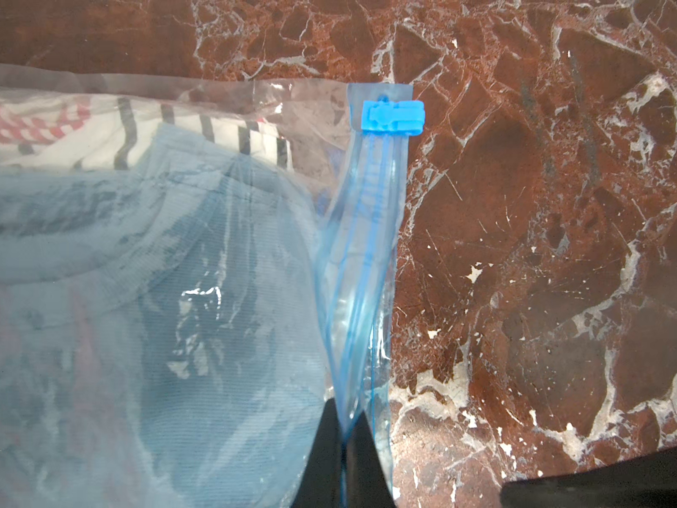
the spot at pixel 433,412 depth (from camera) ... 19 centimeters
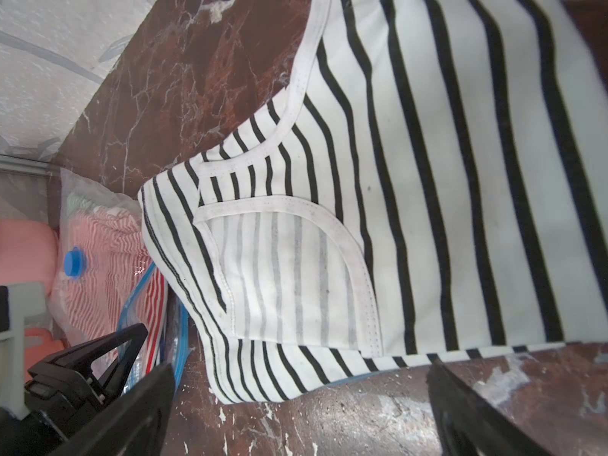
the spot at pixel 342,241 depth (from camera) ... 15 centimeters
